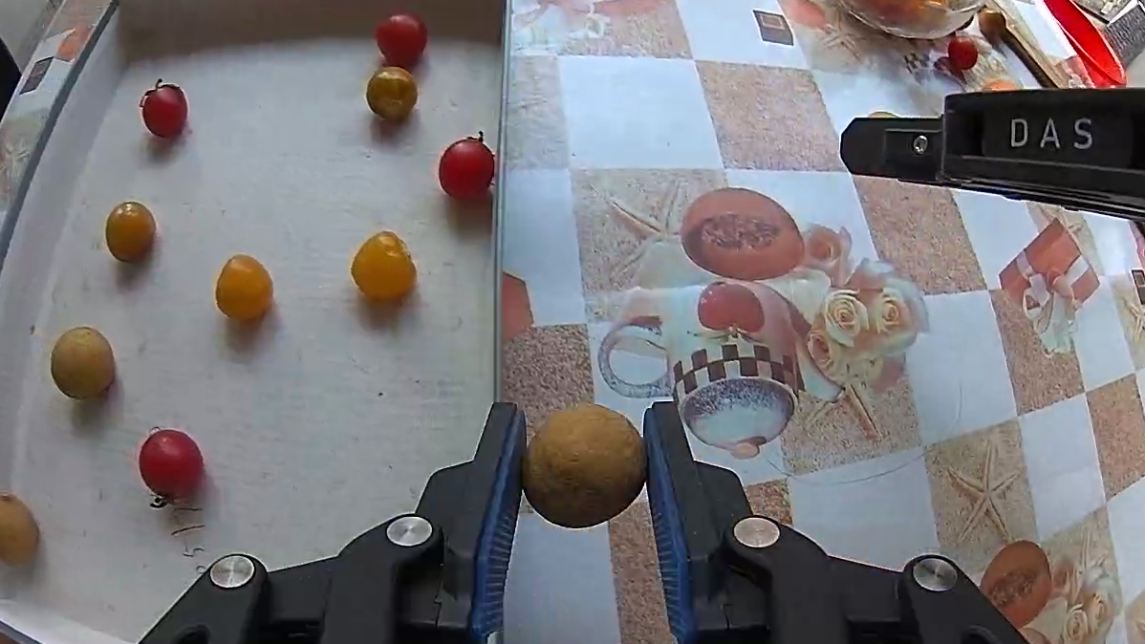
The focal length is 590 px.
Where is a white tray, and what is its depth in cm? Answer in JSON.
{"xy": [321, 415], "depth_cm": 17.7}
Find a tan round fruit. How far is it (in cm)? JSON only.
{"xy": [587, 466], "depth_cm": 10.6}
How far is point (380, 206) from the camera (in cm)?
21.2
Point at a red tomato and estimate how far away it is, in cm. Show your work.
Position in the image: (464, 173)
Edge pixels: (458, 140), (475, 196)
Apparent span = sqrt((475 - 458)^2 + (196 - 140)^2) = 59 px
Physical span: about 2.1 cm
Depth = focal length * physical span / apparent span = 590 * 2.1 / 59 = 21.0 cm
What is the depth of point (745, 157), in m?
0.250
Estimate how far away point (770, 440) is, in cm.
19.9
